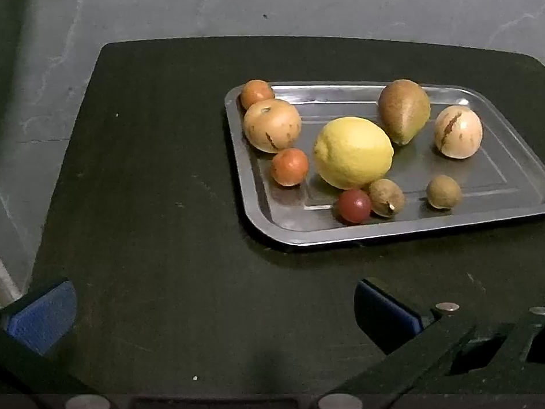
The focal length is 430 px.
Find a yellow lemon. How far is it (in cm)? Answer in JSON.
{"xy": [352, 152], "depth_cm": 29.5}
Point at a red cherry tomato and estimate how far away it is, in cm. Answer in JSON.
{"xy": [353, 206], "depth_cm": 29.0}
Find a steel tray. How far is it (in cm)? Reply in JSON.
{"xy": [515, 177], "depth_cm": 33.5}
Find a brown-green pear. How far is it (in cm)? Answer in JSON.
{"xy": [401, 110], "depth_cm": 34.6}
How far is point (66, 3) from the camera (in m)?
0.506
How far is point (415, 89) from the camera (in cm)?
35.5
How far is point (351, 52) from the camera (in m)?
0.515
